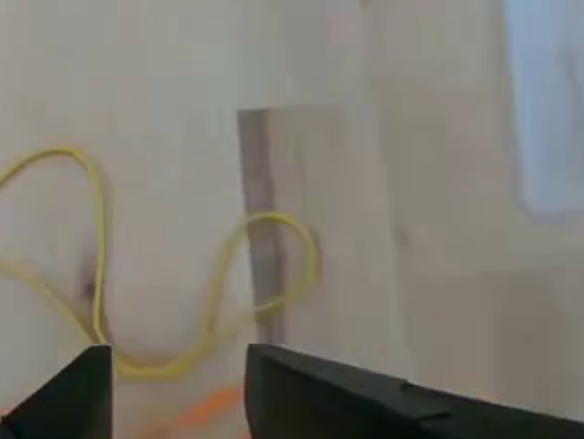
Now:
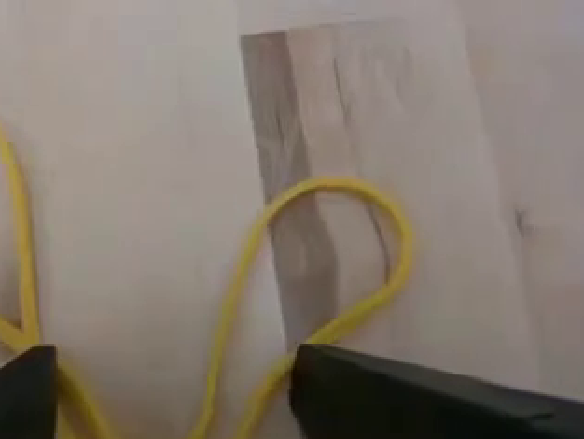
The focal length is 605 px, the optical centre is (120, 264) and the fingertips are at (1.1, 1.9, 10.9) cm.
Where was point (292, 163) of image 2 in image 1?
[263, 192]
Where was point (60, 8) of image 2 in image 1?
[127, 91]
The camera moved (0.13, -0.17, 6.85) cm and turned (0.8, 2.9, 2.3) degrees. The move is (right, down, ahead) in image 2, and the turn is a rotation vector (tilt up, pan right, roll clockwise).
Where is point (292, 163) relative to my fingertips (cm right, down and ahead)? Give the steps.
Same point in image 1: (263, 192)
Lens distortion: small
Corrected for the turn = (263, 192) rotated by (-0.8, -2.9, -2.3) degrees = (228, 196)
Shift in x = 228 - 292 = -64 px
Pixels from centre = 228 - 120 = 108 px
Depth = (focal length × move right - pixels from centre × move ahead) / shift = (605 × 0.13 - 108 × 6.85) / (-64) = (78.65 - 739.8) / (-64) = -661.15 / (-64) = 10.3 cm
Right of the camera = (x - centre x) × depth / focal length = (292 - 120) × 10.3 / 605 = 2.9 cm
Down from the camera = (y - centre y) × depth / focal length = (163 - 264) × 10.3 / 605 = -1.7 cm
From the fingertips = (right, down, depth) - fingertips = (2.9, -1.7, 10.3) - (1.1, 1.9, 10.9) = (1.8, -3.6, -0.6) cm
Would the fingertips close on that exact spot? no
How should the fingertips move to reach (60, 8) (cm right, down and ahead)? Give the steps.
Same point in image 1: (127, 91)
Lens distortion: small
Corrected for the turn = (127, 91) rotated by (-0.8, -2.9, -2.3) degrees = (90, 100)
Shift in y = 100 - 8 = 92 px
Pixels from centre = 100 - 264 = -164 px
Depth = (focal length × move down - pixels from centre × move ahead) / shift = (605 × (-0.17) - (-164) × 6.85) / 92 = (-102.85 - (-1123.4)) / 92 = 1020.55 / 92 = 11.1 cm
Right of the camera = (x - centre x) × depth / focal length = (60 - 120) × 11.1 / 605 = -1.1 cm
Down from the camera = (y - centre y) × depth / focal length = (8 - 264) × 11.1 / 605 = -4.7 cm
From the fingertips = (right, down, depth) - fingertips = (-1.1, -4.7, 11.1) - (1.1, 1.9, 10.9) = (-2.2, -6.6, 0.2) cm
Would the fingertips close on that exact spot? no
